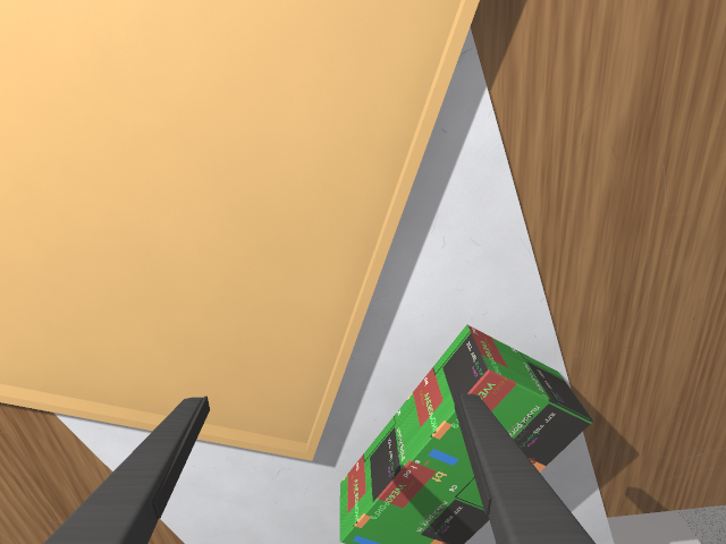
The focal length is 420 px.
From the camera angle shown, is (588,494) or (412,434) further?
(588,494)

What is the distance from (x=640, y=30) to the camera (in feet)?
0.560

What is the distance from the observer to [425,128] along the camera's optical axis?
0.172 m

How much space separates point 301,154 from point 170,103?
0.055 m

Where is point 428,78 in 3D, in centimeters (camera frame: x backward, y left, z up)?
(-17.1, -2.6, 7.8)

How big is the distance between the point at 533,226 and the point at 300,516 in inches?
9.39

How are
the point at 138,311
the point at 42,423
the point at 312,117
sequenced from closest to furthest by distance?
the point at 312,117
the point at 138,311
the point at 42,423

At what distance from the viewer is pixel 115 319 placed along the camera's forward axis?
0.697 ft

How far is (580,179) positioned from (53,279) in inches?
9.90

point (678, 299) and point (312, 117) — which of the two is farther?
point (678, 299)

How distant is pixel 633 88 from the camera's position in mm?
180

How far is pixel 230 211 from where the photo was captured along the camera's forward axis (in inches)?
7.52

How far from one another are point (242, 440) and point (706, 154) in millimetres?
274

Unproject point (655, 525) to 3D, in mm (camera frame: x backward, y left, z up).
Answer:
(-531, -365, -317)

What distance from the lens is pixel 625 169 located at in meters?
0.195

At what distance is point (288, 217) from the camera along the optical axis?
0.634ft

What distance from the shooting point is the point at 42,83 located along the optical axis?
0.166 meters
